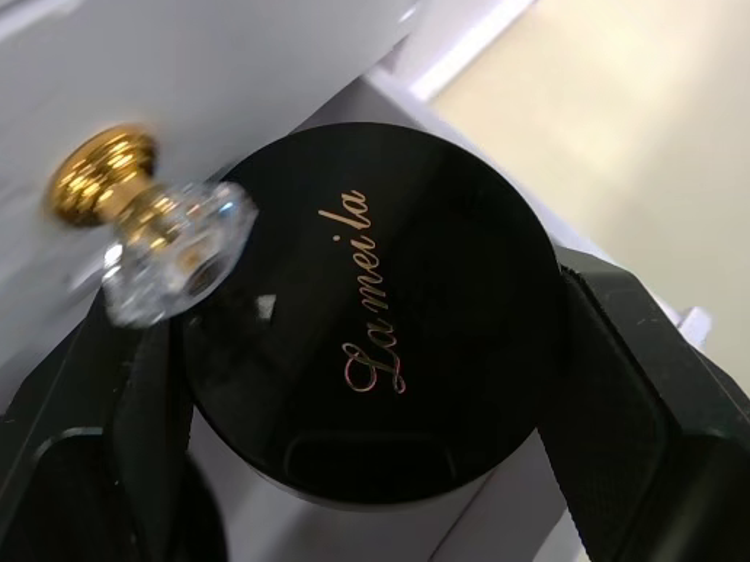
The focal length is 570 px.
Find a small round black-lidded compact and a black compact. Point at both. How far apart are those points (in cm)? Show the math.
Small round black-lidded compact: at (375, 352), depth ≈ 7.2 cm
Black compact: at (401, 326), depth ≈ 7.4 cm
Gap across the image ≈ 0.5 cm
Depth gap = 7.4 − 7.2 = 0.2 cm
Straight-line distance = √(gap across the image² + depth gap²) = √(0.5² + 0.2²) = 0.5 cm
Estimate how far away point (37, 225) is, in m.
0.065
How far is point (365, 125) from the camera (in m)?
0.086
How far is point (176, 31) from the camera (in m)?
0.061
